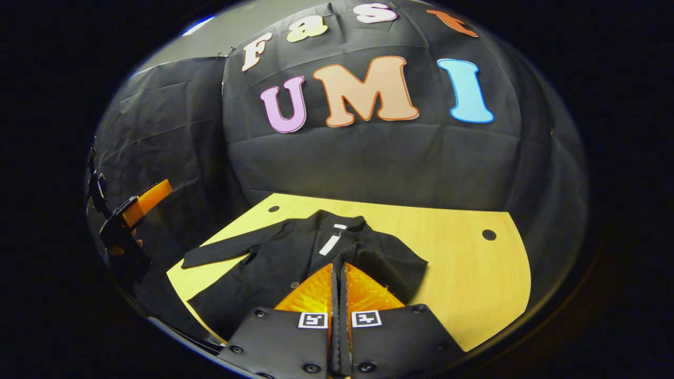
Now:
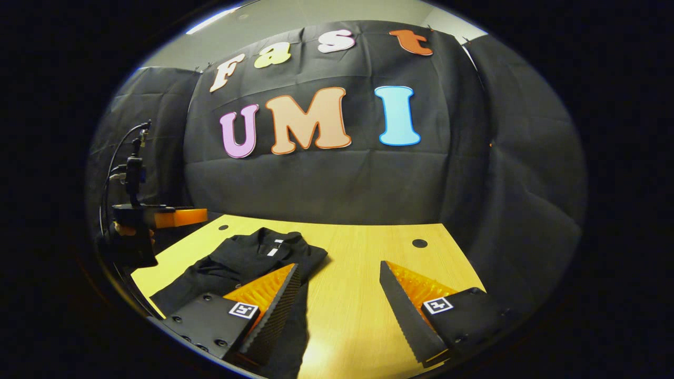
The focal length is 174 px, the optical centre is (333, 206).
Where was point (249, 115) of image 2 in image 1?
[294, 88]
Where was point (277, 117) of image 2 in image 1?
[329, 87]
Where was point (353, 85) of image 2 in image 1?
[410, 55]
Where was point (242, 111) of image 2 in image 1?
[285, 85]
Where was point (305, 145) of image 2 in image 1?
[366, 116]
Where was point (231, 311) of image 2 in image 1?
on the gripper
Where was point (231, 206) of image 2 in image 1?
[282, 184]
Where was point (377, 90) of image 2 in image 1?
[440, 62]
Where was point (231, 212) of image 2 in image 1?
[282, 191]
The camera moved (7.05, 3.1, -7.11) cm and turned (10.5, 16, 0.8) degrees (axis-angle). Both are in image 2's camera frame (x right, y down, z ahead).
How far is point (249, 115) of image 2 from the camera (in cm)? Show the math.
Same point in image 1: (294, 88)
Lens distortion: too large to triangulate
Depth by eye ≈ 67.8 cm
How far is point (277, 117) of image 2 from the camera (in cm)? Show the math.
Same point in image 1: (329, 87)
Lens distortion: too large to triangulate
Depth by eye ≈ 65.9 cm
